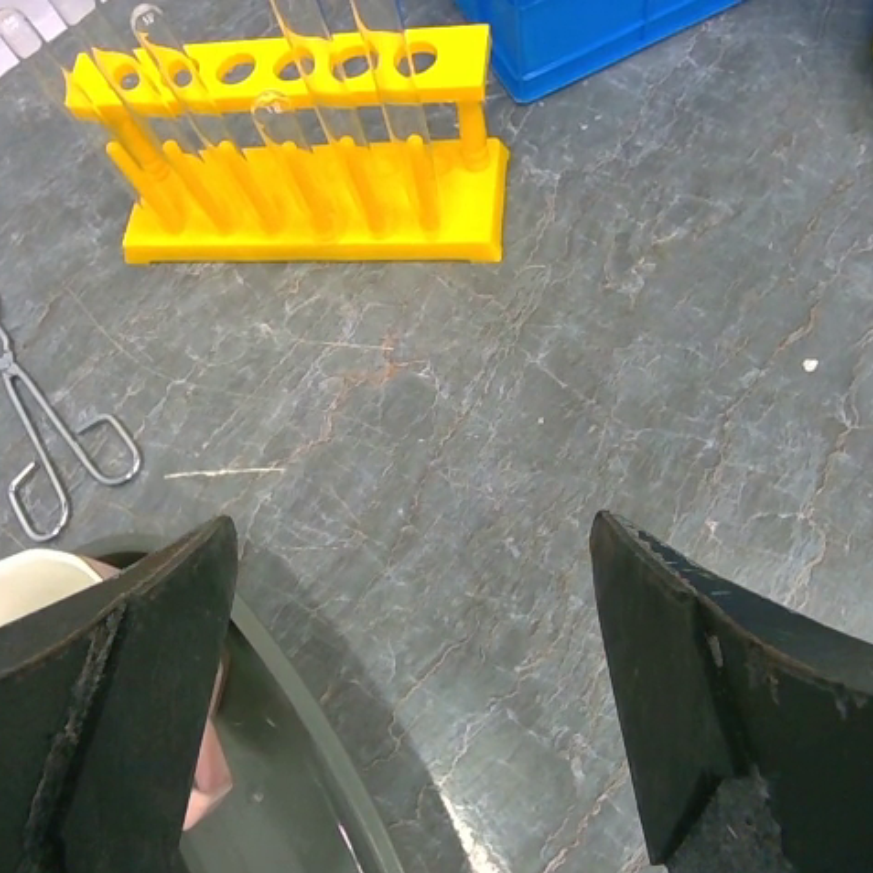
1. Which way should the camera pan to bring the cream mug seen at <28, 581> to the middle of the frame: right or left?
left
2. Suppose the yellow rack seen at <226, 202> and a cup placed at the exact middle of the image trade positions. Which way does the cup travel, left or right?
left
